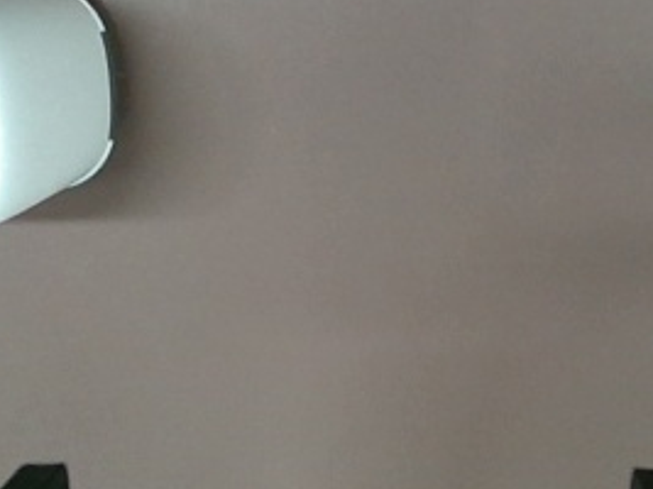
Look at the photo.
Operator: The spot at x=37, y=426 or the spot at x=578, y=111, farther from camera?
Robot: The spot at x=37, y=426
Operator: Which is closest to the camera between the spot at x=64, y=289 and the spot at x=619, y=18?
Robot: The spot at x=619, y=18
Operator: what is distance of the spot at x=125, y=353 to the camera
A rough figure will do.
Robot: About 27 in
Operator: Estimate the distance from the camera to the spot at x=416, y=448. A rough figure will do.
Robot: About 27 in
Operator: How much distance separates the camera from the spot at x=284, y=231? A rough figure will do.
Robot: About 25 in
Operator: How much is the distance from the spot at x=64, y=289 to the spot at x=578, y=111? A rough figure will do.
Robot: About 14 in
